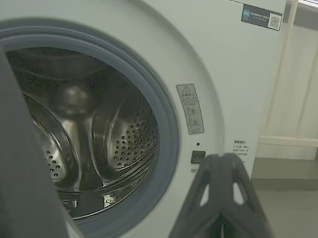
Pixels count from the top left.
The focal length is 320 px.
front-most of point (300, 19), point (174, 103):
point (174, 103)
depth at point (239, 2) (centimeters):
41.4
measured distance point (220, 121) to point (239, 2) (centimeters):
17.2
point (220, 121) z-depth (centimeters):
47.1
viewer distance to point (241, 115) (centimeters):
46.8
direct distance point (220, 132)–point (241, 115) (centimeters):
4.1
